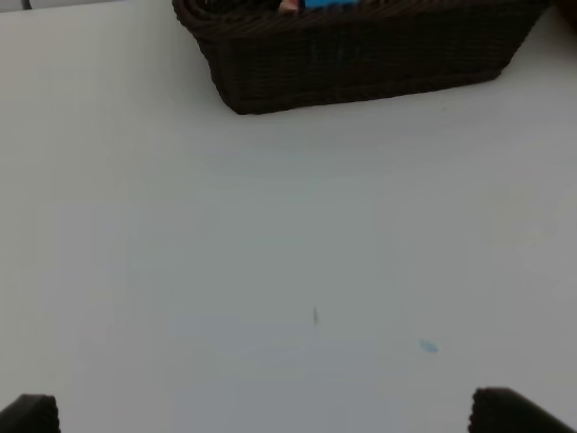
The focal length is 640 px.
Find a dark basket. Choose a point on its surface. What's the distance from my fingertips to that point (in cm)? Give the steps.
Where the fingertips would meet: pixel (263, 411), depth ≈ 12.4 cm
Dark basket: pixel (357, 57), depth ≈ 45.5 cm
Ahead = object depth - fingertip depth = 45.5 - 12.4 = 33.1 cm
Right of the fingertips ≈ 7.6 cm
Down from the fingertips ≈ -17.1 cm
Total distance = sqrt(ahead^2 + right^2 + down^2) = sqrt(33.1^2 + 7.6^2 + (-17.1)^2) = 38.0 cm
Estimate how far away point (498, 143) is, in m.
0.464
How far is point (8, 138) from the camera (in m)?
0.501
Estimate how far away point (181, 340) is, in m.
0.379
